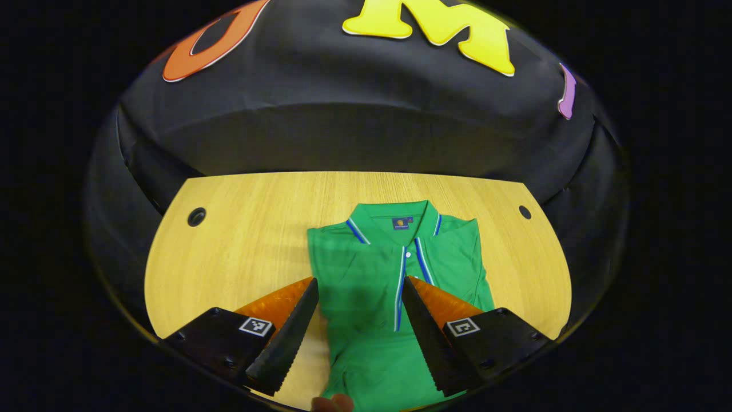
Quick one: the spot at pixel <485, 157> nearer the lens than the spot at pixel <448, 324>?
nope
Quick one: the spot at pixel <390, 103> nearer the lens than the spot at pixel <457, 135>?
yep
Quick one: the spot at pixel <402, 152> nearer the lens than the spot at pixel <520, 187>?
yep
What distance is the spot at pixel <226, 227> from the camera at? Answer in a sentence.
From the viewpoint of this photo, the spot at pixel <226, 227> is 27.1 cm away.
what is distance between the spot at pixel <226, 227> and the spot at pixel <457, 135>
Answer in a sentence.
Measured point to point, the spot at pixel <226, 227> and the spot at pixel <457, 135> are 50.9 cm apart.
